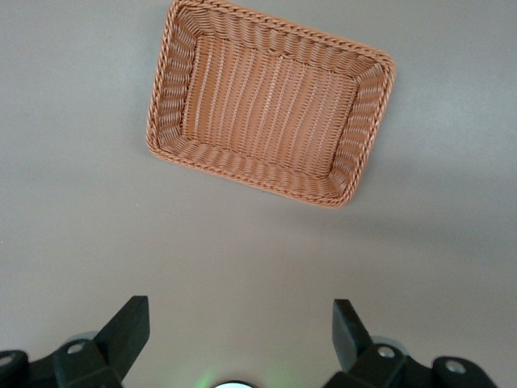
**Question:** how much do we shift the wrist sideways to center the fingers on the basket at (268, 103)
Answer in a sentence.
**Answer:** That's 2.2 centimetres to the right.

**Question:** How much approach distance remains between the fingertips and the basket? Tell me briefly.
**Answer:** 38.3 centimetres forward.

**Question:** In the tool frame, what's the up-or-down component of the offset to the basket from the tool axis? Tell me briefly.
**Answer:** About 18.9 centimetres up.

